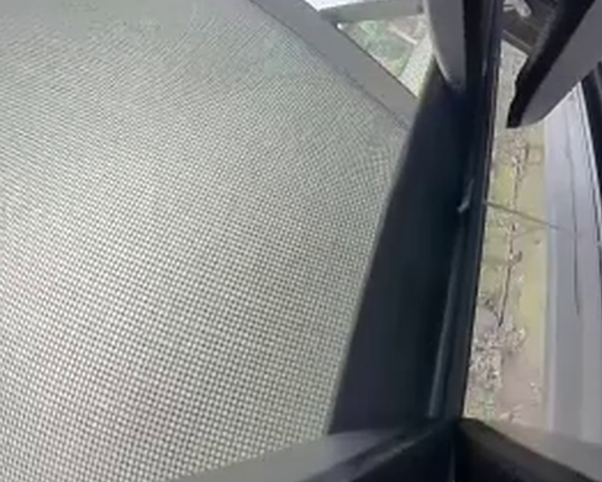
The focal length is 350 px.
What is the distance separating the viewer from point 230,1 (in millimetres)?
495

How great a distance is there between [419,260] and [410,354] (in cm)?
3.6

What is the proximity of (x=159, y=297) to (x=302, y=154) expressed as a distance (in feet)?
0.81

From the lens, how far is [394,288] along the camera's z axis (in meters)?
0.12

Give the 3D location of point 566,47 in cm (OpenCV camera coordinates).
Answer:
(10.2, -8.6, 10.5)

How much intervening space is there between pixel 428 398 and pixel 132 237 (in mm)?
332

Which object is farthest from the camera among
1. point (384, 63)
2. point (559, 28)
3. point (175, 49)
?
point (384, 63)

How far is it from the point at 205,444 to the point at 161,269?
17.1 centimetres

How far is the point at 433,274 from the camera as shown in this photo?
0.13m

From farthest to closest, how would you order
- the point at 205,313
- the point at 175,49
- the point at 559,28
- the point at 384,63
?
1. the point at 384,63
2. the point at 175,49
3. the point at 205,313
4. the point at 559,28

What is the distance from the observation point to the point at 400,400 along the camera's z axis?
11.1 cm

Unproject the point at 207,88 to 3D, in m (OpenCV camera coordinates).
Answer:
(-0.123, -0.186, 0.441)

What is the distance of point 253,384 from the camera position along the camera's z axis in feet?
1.18

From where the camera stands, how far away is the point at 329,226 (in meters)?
0.46

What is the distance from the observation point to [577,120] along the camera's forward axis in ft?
0.73

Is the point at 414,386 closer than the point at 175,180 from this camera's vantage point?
Yes

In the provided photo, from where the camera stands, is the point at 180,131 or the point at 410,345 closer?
the point at 410,345

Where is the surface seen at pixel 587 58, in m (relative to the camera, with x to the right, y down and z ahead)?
(0.113, -0.083, 0.104)

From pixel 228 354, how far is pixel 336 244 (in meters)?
0.18

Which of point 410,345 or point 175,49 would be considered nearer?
point 410,345

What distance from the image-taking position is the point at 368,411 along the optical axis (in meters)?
0.11

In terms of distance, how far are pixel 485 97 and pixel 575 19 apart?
0.199ft

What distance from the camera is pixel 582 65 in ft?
0.35
